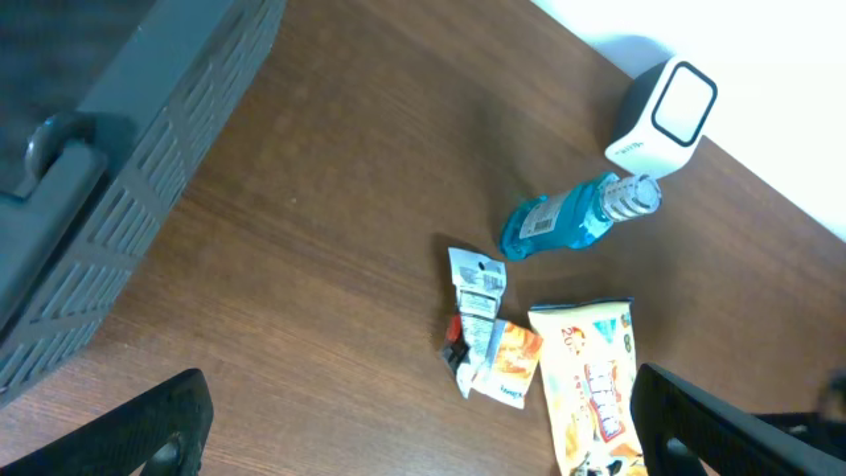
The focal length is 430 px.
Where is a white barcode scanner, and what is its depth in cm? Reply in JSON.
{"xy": [670, 97], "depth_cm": 49.7}
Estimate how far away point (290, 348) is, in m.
0.377
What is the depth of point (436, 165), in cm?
45.6
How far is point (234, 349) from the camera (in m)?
0.360
